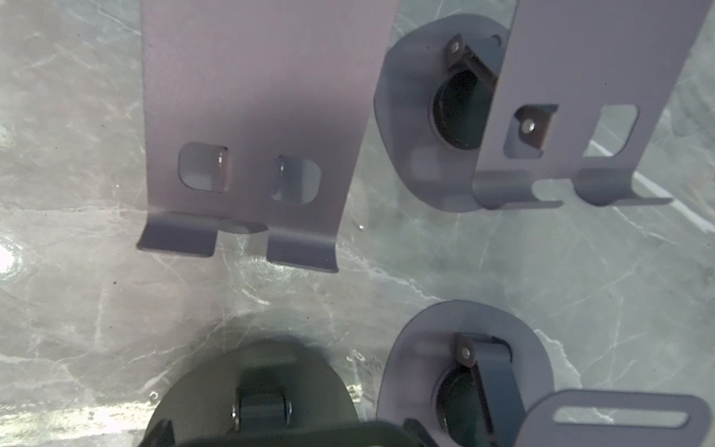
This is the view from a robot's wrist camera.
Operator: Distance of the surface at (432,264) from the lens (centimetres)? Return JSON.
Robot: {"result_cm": 17.9}
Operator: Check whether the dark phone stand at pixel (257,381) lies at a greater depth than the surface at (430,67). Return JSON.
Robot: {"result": false}
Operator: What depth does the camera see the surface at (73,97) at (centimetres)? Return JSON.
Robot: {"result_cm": 13.2}
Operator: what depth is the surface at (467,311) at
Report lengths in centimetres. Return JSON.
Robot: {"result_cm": 18.3}
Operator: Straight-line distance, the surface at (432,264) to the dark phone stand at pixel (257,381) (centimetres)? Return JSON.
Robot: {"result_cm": 9.1}
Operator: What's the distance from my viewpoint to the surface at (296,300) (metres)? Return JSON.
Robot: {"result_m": 0.158}
